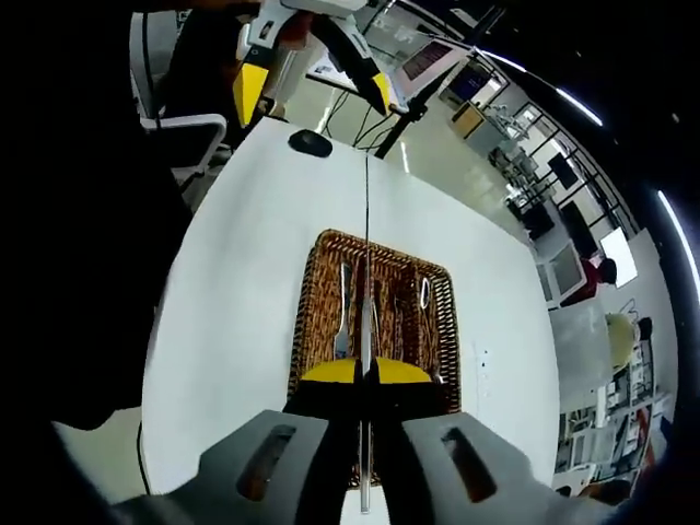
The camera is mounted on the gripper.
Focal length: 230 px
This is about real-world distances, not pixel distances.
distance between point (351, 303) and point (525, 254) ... 88.8cm
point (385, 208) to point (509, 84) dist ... 674.7cm
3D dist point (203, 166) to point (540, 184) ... 570.3cm
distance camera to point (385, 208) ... 49.5cm
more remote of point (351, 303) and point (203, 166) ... point (203, 166)
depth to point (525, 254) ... 83.9cm
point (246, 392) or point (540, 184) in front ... point (246, 392)
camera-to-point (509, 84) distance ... 391.6cm
